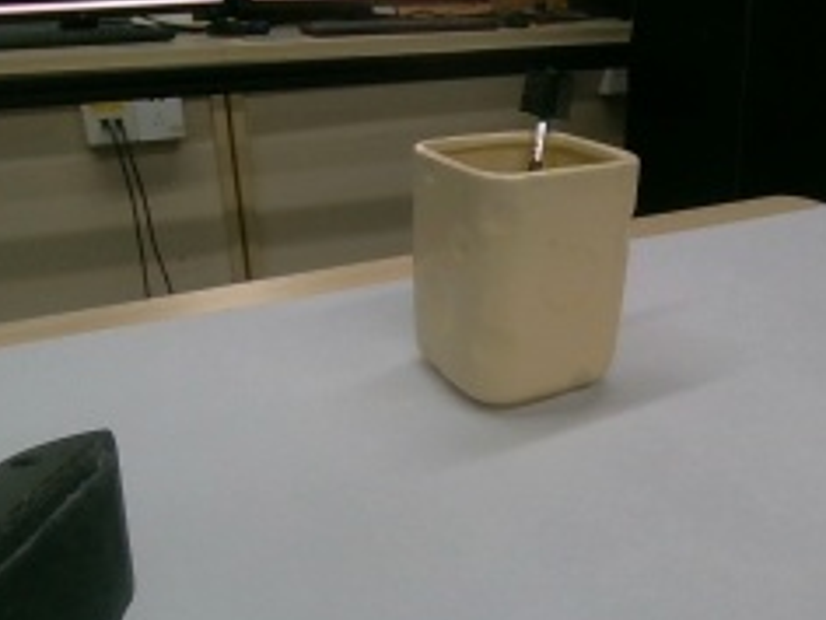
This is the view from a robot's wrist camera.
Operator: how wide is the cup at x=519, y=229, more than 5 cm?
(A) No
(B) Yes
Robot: B
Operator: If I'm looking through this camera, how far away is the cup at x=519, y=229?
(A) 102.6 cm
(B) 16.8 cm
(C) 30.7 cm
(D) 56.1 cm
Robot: C
